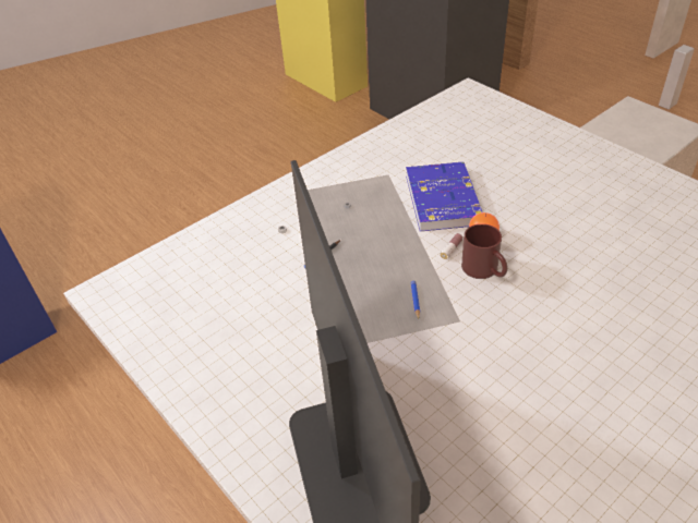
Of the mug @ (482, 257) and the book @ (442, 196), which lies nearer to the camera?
the mug
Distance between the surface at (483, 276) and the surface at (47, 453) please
1.579 metres
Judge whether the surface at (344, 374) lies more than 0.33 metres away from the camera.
yes
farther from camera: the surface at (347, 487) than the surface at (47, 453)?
no
